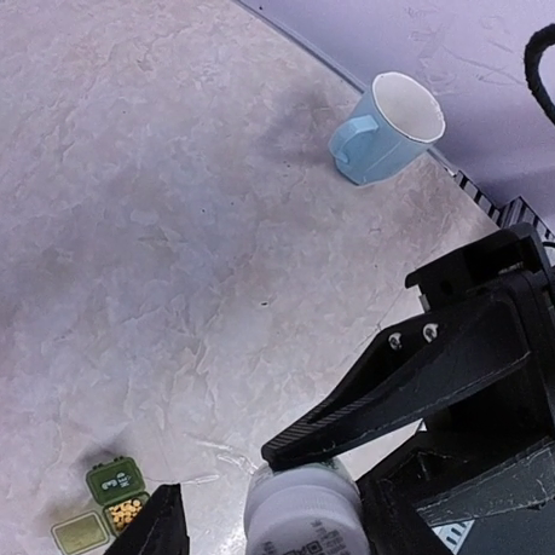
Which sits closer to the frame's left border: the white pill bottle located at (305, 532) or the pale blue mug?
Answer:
the white pill bottle
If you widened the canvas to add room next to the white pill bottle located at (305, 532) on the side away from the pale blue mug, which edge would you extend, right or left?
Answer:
left
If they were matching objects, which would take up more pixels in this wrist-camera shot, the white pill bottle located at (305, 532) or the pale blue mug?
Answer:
the white pill bottle
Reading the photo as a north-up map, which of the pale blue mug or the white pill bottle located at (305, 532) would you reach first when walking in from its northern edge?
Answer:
the pale blue mug
